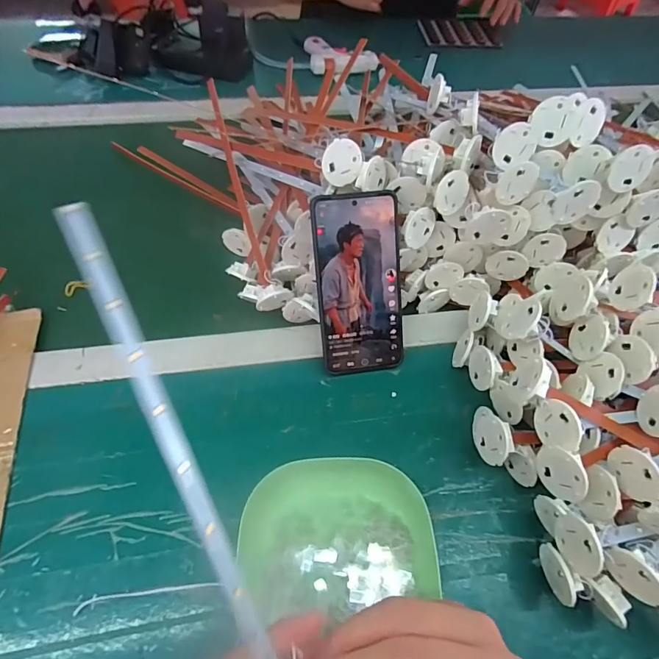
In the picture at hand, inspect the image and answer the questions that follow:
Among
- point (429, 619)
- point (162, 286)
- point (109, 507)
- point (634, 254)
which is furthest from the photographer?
point (162, 286)

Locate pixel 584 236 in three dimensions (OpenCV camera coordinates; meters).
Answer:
(0.254, -0.093, 0.429)

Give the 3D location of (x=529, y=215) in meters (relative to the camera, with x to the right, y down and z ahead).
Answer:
(0.184, -0.104, 0.396)

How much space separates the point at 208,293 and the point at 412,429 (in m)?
0.27

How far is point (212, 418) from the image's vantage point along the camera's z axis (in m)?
0.38

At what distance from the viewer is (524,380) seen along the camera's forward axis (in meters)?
0.32

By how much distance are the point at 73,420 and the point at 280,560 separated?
0.713 ft

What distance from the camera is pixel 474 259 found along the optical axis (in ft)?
1.45

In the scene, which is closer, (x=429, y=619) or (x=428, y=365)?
(x=429, y=619)

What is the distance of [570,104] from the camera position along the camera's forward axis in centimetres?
36.1

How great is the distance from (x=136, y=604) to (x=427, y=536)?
0.22 metres

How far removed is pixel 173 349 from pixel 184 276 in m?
0.11

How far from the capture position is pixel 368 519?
34.6 cm

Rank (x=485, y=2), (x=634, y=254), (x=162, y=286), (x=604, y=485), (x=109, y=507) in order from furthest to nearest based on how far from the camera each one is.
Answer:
(x=485, y=2), (x=162, y=286), (x=634, y=254), (x=109, y=507), (x=604, y=485)

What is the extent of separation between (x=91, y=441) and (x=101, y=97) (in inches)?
21.94

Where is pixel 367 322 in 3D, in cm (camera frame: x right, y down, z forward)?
(3.6, -0.7, 40.4)

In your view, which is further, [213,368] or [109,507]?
[213,368]

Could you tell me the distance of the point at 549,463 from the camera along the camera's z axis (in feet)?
1.03

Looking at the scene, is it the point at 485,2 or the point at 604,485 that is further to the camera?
the point at 485,2

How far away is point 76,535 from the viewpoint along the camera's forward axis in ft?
1.09

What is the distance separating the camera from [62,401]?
0.39 m

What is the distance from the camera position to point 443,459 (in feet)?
1.24

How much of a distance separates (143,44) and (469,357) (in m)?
0.69
